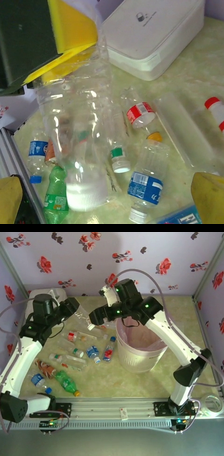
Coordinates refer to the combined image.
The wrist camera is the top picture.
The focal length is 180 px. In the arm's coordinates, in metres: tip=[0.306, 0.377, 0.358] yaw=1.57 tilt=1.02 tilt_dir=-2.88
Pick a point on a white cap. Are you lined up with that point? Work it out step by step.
White cap: pixel (86, 198)
Spot straight below the gripper: (173, 207)
Error right in the picture ≈ -0.032 m
Error up in the picture ≈ -0.003 m
Picture right, in the arm's axes = (cos(yaw), sin(yaw)) = (cos(1.57), sin(1.57)) = (0.001, 1.000)
Picture up, in the arm's axes = (-sin(yaw), cos(yaw)) = (-1.000, 0.001)
Move = error right × picture right + error up × picture up = -0.032 × (0.001, 1.000) + (-0.003) × (-1.000, 0.001) = (0.003, -0.032) m
Target = tip + move = (0.306, 0.377) + (0.003, -0.032) = (0.309, 0.345) m
Distance to move = √(0.003² + (-0.032)²) = 0.032 m
Lined up (within 0.02 m)? 0.032 ≥ 0.02, so no
